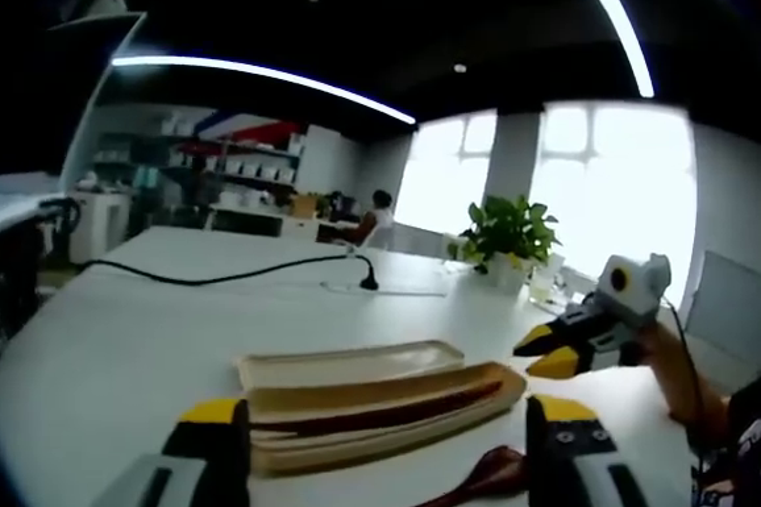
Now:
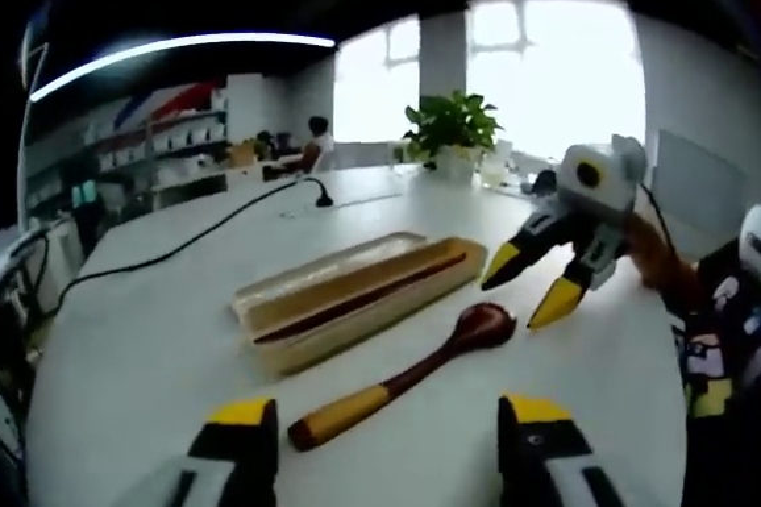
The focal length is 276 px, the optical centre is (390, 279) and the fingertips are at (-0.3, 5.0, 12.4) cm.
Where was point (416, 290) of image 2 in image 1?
[440, 420]
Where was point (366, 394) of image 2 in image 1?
out of view
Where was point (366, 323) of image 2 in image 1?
[377, 445]
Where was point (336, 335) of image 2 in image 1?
[340, 450]
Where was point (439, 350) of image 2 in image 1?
[447, 494]
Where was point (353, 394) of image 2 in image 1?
out of view
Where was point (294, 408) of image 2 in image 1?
out of view
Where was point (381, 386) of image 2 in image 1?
out of view
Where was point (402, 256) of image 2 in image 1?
[434, 374]
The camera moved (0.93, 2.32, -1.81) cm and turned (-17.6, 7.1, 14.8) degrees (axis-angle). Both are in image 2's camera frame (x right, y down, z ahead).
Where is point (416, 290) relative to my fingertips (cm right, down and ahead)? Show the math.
In image 1: (440, 420)
Lens distortion: too large to triangulate
Depth by eye ≈ 21.0 cm
Right of the camera = (x - centre x) · depth / focal length = (416 - 390) · 21.0 / 276 = 2.0 cm
Down from the camera = (y - centre y) · depth / focal length = (290 - 279) · 21.0 / 276 = 0.8 cm
Offset = (right, down, depth) - fingertips = (2.0, 0.8, 21.0) - (-0.3, 5.0, 12.4) = (2.3, -4.2, 8.6) cm
Between the fingers? no
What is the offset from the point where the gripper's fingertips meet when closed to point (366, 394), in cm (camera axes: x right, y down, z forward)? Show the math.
In image 1: out of view, so can't triangulate
Depth by eye ≈ 13.5 cm
Right of the camera ≈ -1.3 cm
Down from the camera ≈ 6.0 cm
Offset = (right, down, depth) - fingertips = (-1.3, 6.0, 13.5) - (-0.3, 5.0, 12.4) = (-1.0, 1.0, 1.1) cm
Between the fingers? maybe
